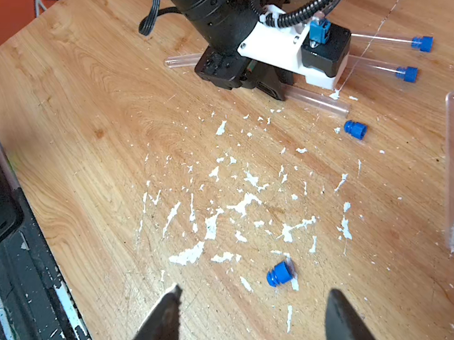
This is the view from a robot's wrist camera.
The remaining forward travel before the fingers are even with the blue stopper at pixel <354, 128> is 23.1cm.
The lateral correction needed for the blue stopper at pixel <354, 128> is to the right.
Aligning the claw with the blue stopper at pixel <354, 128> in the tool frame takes 10.3cm right and 5.6cm down.
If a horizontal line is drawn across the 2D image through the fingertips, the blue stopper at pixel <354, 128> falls above it.
